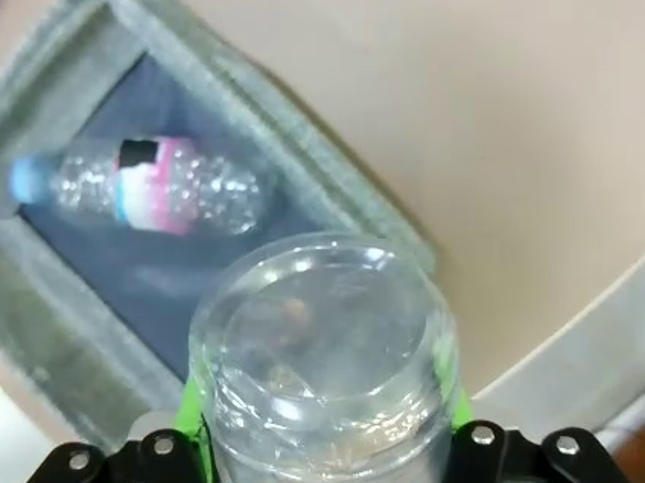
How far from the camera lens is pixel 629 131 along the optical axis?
316 mm

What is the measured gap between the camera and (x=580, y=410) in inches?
50.00

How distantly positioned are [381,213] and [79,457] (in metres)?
0.232

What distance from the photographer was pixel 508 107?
0.322 meters

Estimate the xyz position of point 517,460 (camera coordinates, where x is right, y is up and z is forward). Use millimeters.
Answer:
(40, -44, 103)

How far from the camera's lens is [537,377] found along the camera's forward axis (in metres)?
1.247

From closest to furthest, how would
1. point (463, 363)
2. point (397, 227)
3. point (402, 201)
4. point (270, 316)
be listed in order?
point (270, 316) < point (397, 227) < point (402, 201) < point (463, 363)

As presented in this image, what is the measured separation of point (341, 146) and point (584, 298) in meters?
0.192

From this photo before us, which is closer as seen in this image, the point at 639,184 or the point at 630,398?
the point at 639,184

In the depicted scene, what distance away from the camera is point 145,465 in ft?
0.328

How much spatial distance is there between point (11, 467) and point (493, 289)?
52.9 cm

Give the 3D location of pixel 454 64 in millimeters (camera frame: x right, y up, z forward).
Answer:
(80, 105, 318)

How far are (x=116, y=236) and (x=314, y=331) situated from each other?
0.928 feet

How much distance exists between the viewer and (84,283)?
0.381 meters

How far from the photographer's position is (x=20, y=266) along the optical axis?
0.371 metres

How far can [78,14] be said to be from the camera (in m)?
0.274

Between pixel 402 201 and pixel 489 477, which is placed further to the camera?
pixel 402 201

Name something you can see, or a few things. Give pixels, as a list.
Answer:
- held bottle (321, 359)
